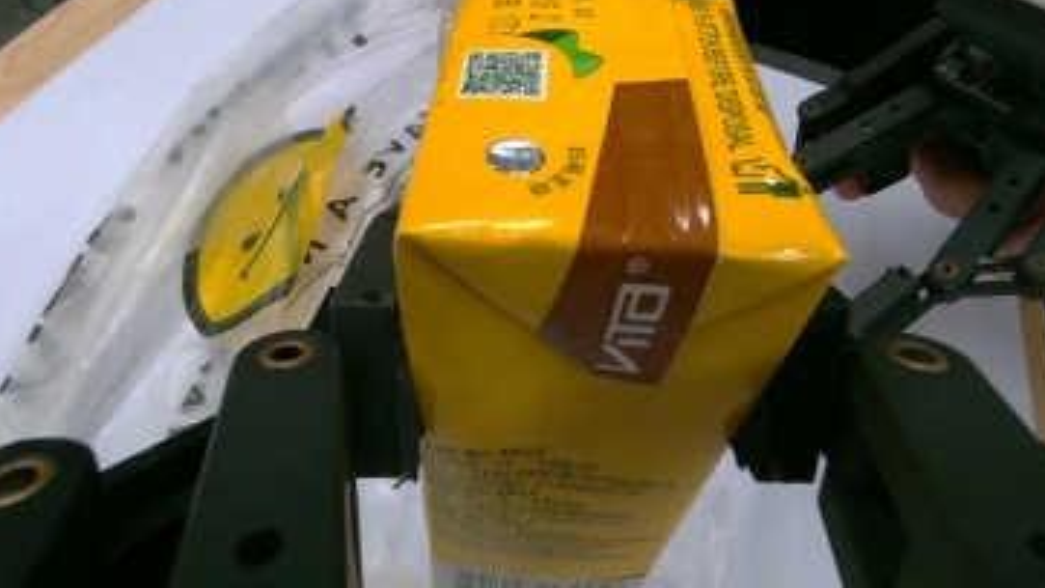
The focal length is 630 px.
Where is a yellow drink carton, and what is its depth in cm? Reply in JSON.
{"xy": [620, 253], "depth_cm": 5.9}
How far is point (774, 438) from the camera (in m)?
0.081
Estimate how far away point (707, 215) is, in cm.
6.1
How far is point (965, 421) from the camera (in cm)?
6.0
